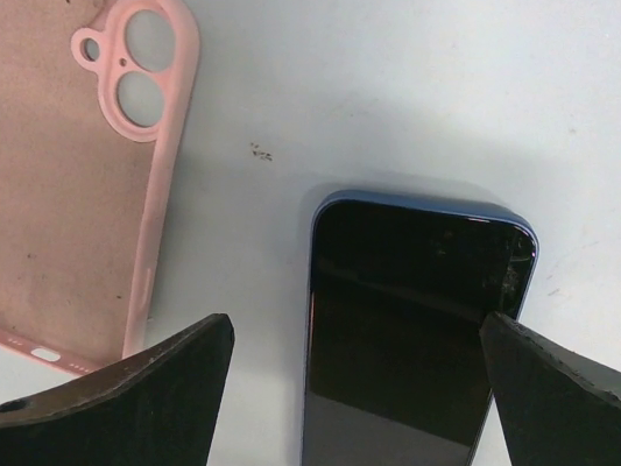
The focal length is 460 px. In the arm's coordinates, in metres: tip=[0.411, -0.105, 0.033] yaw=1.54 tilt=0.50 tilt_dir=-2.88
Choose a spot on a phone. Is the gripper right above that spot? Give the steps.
Phone: at (414, 353)
Going straight down, the gripper lands at: (360, 304)
Offset right in the picture ≈ 0.020 m
Offset up in the picture ≈ -0.019 m
Picture right, in the arm's axes = (cos(yaw), sin(yaw)) = (cos(1.54), sin(1.54)) = (0.031, 1.000)
Picture up, in the arm's axes = (-sin(yaw), cos(yaw)) = (-1.000, 0.031)
Move = offset right × picture right + offset up × picture up = 0.020 × (0.031, 1.000) + (-0.019) × (-1.000, 0.031) = (0.020, 0.019) m
New position = tip + move = (0.411, -0.105) + (0.020, 0.019) = (0.431, -0.086) m
Distance to move = √(0.020² + 0.019²) = 0.028 m
Lined up (within 0.02 m)? 0.028 ≥ 0.02, so no
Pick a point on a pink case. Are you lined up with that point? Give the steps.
Pink case: at (64, 191)
Going straight down, the gripper lands at: (360, 304)
Offset right in the picture ≈ -0.107 m
Offset up in the picture ≈ 0.036 m
Picture right, in the arm's axes = (cos(yaw), sin(yaw)) = (cos(1.54), sin(1.54)) = (0.031, 1.000)
Picture up, in the arm's axes = (-sin(yaw), cos(yaw)) = (-1.000, 0.031)
Move = offset right × picture right + offset up × picture up = -0.107 × (0.031, 1.000) + 0.036 × (-1.000, 0.031) = (-0.039, -0.106) m
New position = tip + move = (0.411, -0.105) + (-0.039, -0.106) = (0.372, -0.211) m
Distance to move = √((-0.039)² + (-0.106)²) = 0.113 m
Lined up (within 0.02 m)? 0.113 ≥ 0.02, so no
